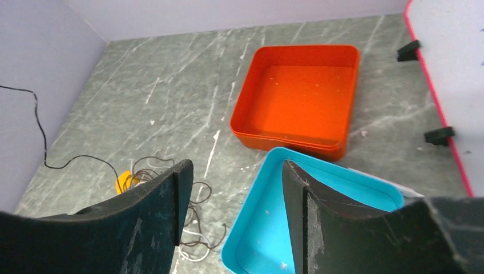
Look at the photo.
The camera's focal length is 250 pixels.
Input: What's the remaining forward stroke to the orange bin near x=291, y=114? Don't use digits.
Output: twenty-four centimetres
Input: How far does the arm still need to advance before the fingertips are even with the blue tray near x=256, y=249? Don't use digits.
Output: three centimetres
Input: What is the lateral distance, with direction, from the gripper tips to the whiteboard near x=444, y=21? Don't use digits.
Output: right by twenty-nine centimetres
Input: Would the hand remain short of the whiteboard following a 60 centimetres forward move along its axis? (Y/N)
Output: N
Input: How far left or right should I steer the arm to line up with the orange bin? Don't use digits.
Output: right by nine centimetres
